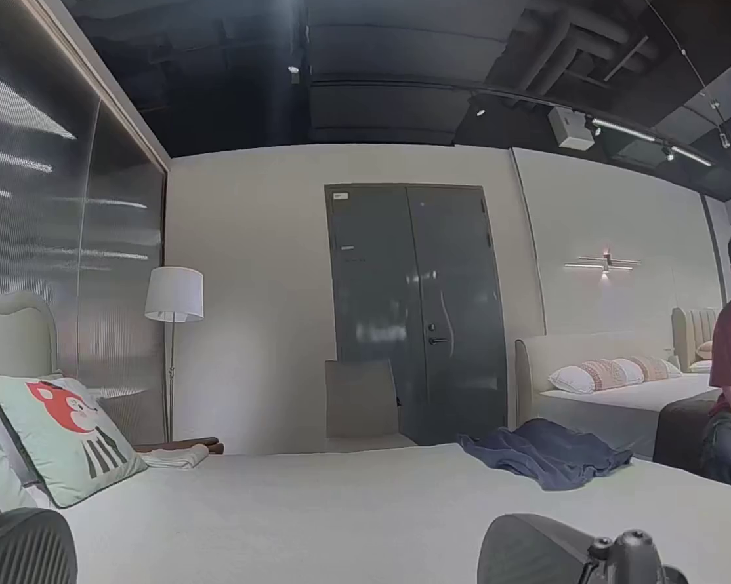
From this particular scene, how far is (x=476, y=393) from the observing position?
2.98 meters

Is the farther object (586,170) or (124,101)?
(586,170)

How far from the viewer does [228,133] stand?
309.3 centimetres

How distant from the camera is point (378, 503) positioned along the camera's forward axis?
28.15 inches

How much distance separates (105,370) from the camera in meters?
1.68

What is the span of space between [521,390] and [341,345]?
61.66 inches

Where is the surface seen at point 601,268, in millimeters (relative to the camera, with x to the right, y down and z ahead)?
(2399, -305, 3387)

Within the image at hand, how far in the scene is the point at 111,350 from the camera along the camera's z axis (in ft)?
5.83

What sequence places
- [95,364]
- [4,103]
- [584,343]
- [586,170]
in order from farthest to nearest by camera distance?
[586,170] > [584,343] > [95,364] > [4,103]

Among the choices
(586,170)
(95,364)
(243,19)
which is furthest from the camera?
(586,170)

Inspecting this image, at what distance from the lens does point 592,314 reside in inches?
128.58

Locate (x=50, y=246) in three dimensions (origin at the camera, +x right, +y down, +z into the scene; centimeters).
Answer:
(-139.0, -26.5, 126.7)

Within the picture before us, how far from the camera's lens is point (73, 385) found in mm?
869

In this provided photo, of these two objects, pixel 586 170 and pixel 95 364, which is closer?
pixel 95 364

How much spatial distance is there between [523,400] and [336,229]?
81.94 inches

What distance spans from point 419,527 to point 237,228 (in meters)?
2.76

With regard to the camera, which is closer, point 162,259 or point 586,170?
point 162,259

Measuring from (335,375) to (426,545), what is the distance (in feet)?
4.78

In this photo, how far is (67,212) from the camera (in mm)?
1430

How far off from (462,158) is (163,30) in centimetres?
286.5

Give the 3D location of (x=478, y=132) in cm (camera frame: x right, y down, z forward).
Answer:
(116.3, -157.6, 348.4)

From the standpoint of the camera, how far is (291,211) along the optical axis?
3.02 meters

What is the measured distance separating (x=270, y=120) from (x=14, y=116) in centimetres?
239.9
